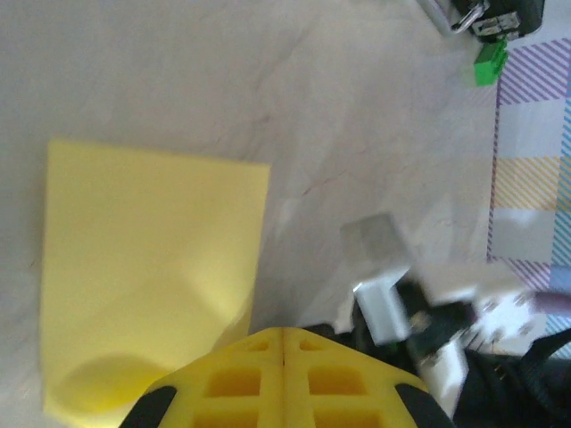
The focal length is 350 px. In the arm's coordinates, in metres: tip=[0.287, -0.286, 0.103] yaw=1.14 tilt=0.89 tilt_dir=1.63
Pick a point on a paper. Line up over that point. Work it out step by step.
Paper: pixel (143, 267)
Going straight down, the gripper lands at: (136, 288)
Gap right in the image ≈ 0.003 m
Gap up in the image ≈ 0.008 m
Image right, in the arm's axes = (cos(yaw), sin(yaw)) = (cos(1.14), sin(1.14)) = (0.418, 0.909)
Image up, in the arm's axes = (-sin(yaw), cos(yaw)) = (-0.909, 0.418)
Move = gap right · image right + gap up · image up = 0.003 · (0.418, 0.909) + 0.008 · (-0.909, 0.418) = (-0.006, 0.006) m
Target = tip + move = (0.287, -0.286) + (-0.006, 0.006) = (0.281, -0.280) m
Distance to move = √((-0.006)² + 0.006²) = 0.008 m
Lined up already (within 0.02 m)? 0.008 < 0.02, so yes
